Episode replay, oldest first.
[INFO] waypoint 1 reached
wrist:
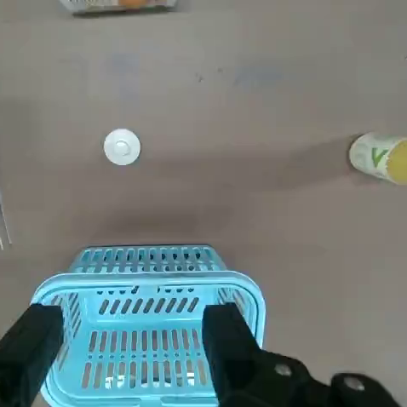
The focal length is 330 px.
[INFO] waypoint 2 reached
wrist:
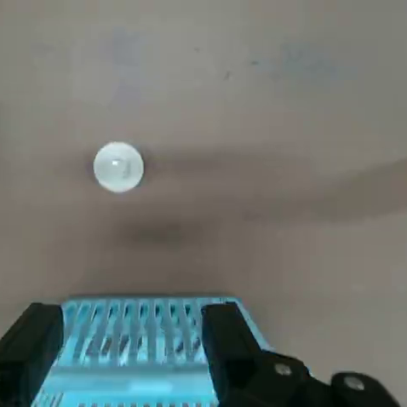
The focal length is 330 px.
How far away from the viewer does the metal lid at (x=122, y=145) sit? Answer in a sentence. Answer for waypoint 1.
Measured from the camera, the metal lid at (x=122, y=145) is 53.8 centimeters away.

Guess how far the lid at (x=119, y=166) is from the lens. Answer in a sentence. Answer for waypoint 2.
The image puts the lid at (x=119, y=166) at a depth of 39.7 centimeters.

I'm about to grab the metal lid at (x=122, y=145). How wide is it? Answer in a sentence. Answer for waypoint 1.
Measured across, the metal lid at (x=122, y=145) comes to 6.2 centimeters.

